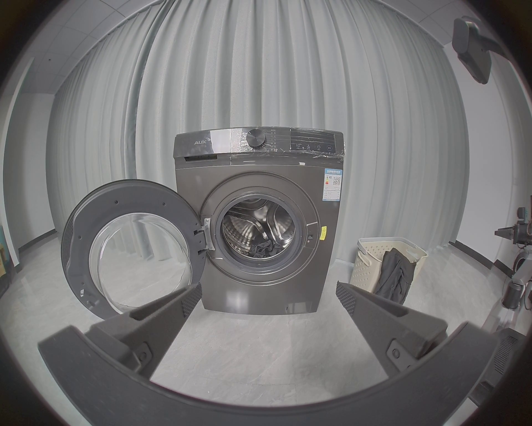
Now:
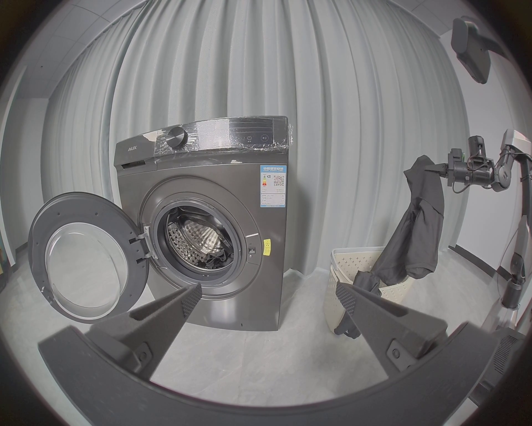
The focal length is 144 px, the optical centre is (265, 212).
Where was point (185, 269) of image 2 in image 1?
[236, 259]
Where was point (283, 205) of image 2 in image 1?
[338, 199]
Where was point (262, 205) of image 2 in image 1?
[323, 198]
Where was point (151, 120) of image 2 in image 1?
[187, 118]
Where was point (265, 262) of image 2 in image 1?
[319, 246]
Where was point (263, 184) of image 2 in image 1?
[326, 183]
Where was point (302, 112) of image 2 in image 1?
[330, 121]
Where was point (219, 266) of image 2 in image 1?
[269, 255]
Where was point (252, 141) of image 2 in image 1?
[321, 149]
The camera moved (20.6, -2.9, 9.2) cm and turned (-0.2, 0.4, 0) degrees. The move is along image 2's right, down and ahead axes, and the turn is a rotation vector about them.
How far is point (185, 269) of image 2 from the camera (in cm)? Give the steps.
In image 1: (236, 259)
Lens distortion: too large to triangulate
Depth ≈ 51.1 cm
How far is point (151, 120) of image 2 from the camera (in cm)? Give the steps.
In image 1: (187, 118)
Lens distortion: too large to triangulate
Depth ≈ 66.2 cm
